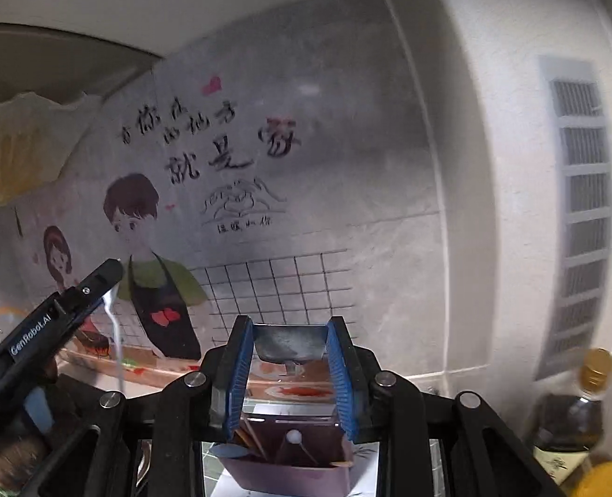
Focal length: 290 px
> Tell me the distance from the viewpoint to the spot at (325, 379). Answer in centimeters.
I'd say 49.1 cm.
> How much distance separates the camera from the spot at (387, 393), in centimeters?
7.0 cm or so.
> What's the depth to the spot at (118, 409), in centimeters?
I'd estimate 5.5 cm.
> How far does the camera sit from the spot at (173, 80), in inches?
I'd estimate 15.0 in.
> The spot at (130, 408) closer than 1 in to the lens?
nope
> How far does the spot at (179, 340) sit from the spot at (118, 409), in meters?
That's roughly 0.567 m.
